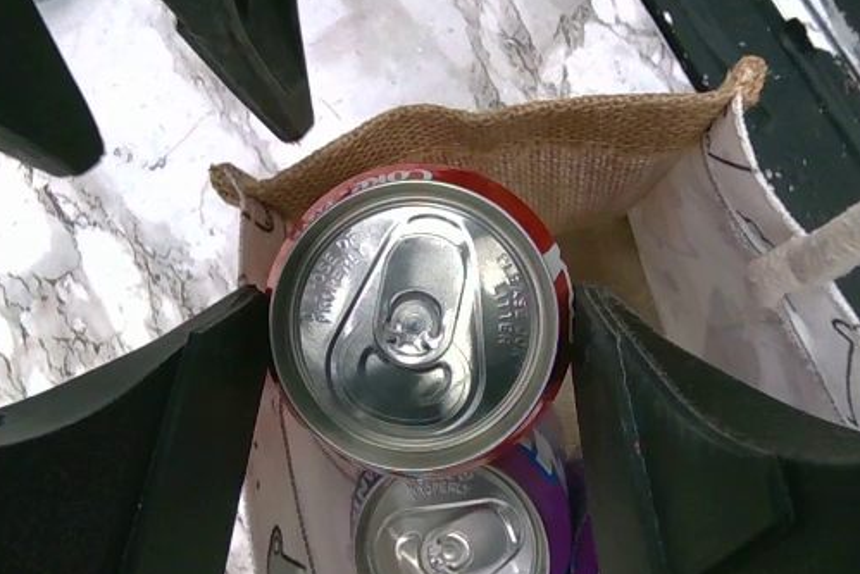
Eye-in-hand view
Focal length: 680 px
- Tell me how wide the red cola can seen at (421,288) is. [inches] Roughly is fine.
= 2
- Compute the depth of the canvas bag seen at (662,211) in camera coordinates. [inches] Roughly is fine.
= 9
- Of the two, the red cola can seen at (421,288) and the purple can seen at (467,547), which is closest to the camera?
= red cola can
